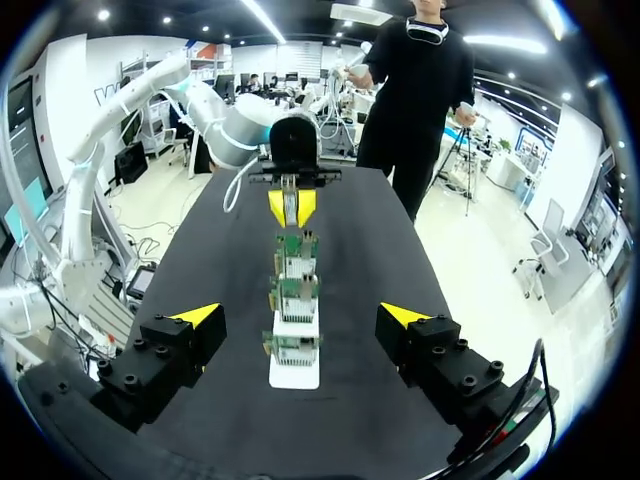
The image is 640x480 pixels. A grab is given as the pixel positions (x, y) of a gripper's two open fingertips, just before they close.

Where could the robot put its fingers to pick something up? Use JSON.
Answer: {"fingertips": [[261, 333], [330, 349]]}

